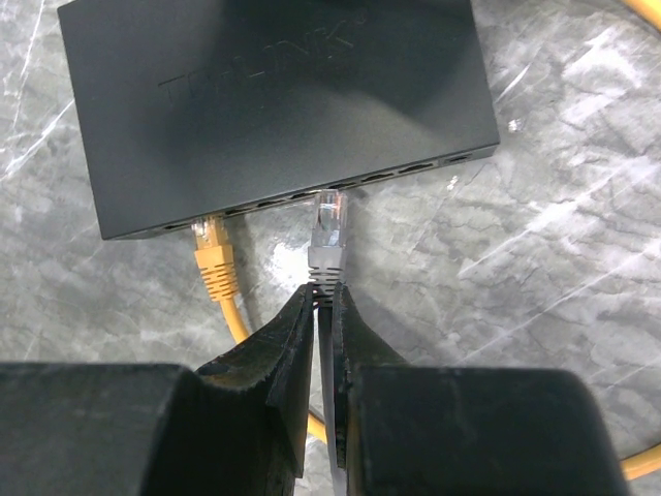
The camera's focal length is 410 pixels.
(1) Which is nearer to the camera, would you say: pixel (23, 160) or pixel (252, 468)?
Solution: I'd say pixel (252, 468).
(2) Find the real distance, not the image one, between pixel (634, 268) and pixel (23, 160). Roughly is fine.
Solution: I'd say 28 cm.
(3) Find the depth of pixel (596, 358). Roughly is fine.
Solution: Roughly 15 cm.
